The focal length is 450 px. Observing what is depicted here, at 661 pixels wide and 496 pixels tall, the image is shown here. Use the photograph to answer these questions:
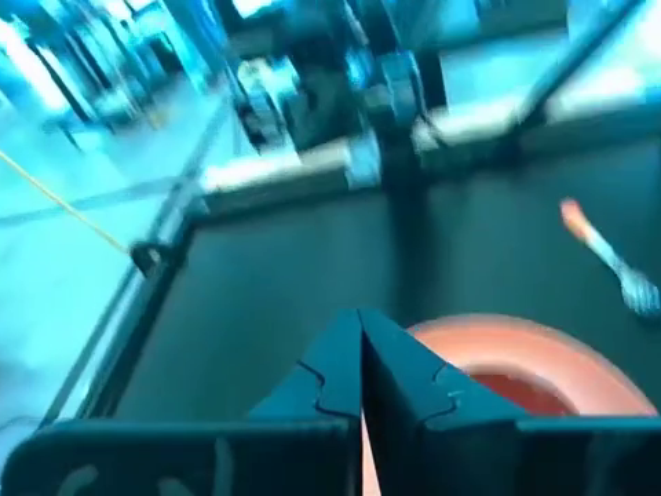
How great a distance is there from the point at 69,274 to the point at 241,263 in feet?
7.627

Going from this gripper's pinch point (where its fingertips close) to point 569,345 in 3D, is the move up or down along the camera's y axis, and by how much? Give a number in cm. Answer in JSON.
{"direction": "down", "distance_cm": 6.1}

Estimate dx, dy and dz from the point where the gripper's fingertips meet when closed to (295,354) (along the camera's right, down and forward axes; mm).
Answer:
(-47, 99, 385)

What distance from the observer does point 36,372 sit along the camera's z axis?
1.974 meters

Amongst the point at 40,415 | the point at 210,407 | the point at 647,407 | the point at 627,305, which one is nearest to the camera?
the point at 647,407

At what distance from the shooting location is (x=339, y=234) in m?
0.629

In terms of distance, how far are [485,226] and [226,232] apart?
396mm

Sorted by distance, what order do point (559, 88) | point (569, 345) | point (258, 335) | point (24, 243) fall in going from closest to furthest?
point (569, 345)
point (258, 335)
point (559, 88)
point (24, 243)

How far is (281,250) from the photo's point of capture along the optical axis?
64.2cm

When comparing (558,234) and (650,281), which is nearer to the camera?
(650,281)

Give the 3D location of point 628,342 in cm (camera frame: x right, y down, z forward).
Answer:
(26.2, 8.3, 39.5)

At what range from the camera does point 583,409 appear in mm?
351

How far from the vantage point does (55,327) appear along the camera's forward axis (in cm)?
218.0

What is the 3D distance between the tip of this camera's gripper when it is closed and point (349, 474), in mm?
71

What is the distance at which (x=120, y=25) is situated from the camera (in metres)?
4.101

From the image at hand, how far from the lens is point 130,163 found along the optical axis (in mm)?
3502

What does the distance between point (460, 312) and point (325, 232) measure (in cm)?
24.0

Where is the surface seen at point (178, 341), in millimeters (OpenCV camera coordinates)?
(-197, 120, 567)

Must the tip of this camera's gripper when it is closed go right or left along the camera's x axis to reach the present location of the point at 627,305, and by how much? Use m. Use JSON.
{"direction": "right", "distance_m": 0.271}

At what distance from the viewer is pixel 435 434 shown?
5.4cm

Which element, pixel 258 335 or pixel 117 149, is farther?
pixel 117 149

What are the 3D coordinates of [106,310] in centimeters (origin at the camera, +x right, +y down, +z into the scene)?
(-110.8, 31.0, 216.3)

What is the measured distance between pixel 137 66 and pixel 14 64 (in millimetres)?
1286

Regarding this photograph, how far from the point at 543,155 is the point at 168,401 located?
579mm

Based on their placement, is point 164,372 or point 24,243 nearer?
point 164,372

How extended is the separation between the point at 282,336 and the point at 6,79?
5601 millimetres

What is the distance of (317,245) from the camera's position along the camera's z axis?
0.624 meters
